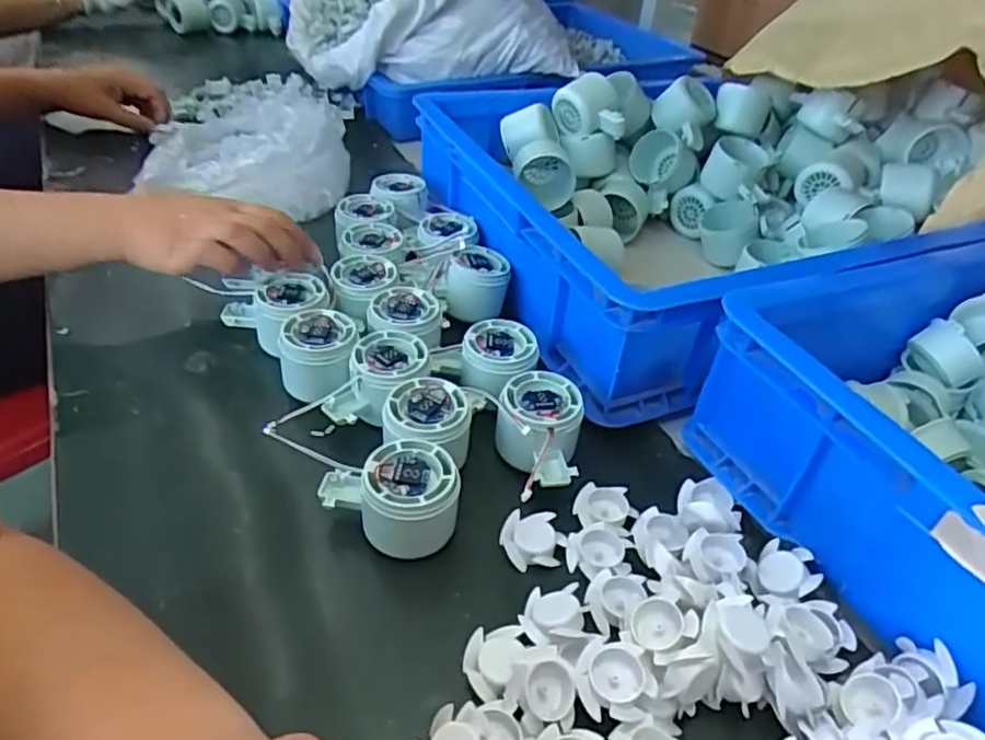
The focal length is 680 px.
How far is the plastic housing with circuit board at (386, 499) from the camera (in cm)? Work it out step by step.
Opposite edges: (317, 494), (460, 494)
Physical size ≈ 8.8 cm
Apparent size = 460 − 317 = 143 px
Depth = focal length × physical size ÷ apparent size = 680 × 8.8 ÷ 143 = 41.8 cm
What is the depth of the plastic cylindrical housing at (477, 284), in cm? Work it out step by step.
Opposite edges: (476, 245), (476, 322)
Physical size ≈ 6.9 cm
Apparent size = 322 − 245 = 77 px
Depth = focal length × physical size ÷ apparent size = 680 × 6.9 ÷ 77 = 60.9 cm
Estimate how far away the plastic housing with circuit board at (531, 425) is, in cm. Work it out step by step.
Opposite edges: (529, 370), (529, 473)
Physical size ≈ 7.2 cm
Apparent size = 473 − 370 = 103 px
Depth = focal length × physical size ÷ apparent size = 680 × 7.2 ÷ 103 = 47.5 cm
